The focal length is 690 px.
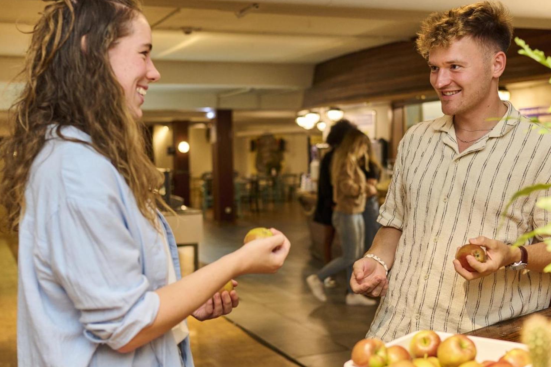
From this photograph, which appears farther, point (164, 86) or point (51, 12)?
point (164, 86)

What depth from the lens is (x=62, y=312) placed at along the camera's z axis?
140 cm

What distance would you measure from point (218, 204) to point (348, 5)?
11.0 m

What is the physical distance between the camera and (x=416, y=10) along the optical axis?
19.8 ft

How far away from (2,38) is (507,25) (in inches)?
349

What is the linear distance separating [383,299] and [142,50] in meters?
1.26

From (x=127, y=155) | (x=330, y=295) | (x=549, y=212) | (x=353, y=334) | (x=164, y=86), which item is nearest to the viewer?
(x=127, y=155)

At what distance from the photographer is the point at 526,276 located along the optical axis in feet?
7.07

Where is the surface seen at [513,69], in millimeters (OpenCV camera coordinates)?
(2971, -1428, 8488)

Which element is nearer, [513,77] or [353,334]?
[353,334]

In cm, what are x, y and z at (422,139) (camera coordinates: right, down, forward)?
(51, -15, 238)

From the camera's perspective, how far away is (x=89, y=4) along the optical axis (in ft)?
4.72

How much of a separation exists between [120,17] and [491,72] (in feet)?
4.12

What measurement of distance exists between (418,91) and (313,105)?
4.29 meters

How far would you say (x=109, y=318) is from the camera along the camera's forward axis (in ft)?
4.29

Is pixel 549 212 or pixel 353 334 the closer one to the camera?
pixel 549 212

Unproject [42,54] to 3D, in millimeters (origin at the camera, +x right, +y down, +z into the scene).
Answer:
(-481, -266, 1435)

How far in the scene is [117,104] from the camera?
4.72ft

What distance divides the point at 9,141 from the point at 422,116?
35.2 feet

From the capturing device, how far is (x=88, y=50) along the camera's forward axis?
1.43 m

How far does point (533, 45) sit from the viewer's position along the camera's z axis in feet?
26.9

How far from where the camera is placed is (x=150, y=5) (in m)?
5.85

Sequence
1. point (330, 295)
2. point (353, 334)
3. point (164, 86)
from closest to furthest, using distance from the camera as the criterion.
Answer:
point (353, 334), point (330, 295), point (164, 86)
